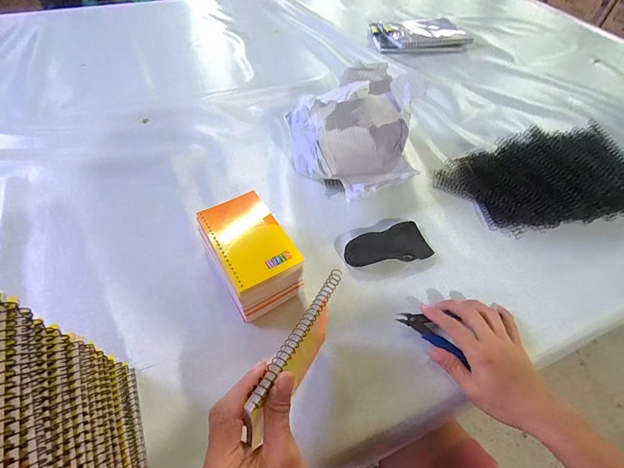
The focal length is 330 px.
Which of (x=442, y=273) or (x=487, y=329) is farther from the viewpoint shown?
(x=442, y=273)

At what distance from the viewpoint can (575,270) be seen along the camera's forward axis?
46.0 centimetres

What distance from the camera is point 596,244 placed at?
484mm

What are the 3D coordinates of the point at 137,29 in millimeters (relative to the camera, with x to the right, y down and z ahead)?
(-465, -545, 877)

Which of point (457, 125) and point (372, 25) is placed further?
point (372, 25)

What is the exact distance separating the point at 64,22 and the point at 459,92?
1.023 meters

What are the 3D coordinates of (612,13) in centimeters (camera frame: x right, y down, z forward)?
(128.1, -94.1, 140.5)

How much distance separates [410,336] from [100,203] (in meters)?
0.480

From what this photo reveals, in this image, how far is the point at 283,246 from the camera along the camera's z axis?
386 millimetres

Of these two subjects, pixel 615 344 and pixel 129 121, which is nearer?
pixel 129 121

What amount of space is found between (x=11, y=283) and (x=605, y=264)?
78.9 cm

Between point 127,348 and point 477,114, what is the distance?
0.721 m

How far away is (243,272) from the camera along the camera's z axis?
14.26 inches

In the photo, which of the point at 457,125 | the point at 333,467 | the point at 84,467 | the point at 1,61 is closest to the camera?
the point at 84,467

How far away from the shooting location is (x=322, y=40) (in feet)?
2.881

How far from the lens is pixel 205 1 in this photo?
3.259 ft

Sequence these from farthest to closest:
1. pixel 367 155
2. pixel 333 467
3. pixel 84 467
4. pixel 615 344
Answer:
pixel 615 344 → pixel 367 155 → pixel 333 467 → pixel 84 467

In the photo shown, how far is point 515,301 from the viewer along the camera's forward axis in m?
0.415

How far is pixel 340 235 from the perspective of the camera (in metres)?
0.480

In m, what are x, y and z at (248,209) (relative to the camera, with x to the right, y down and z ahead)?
(-0.080, -0.031, 0.419)

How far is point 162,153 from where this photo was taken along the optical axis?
57.1 centimetres

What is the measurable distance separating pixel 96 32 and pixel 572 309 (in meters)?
1.178

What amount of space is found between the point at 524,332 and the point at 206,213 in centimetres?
41.4
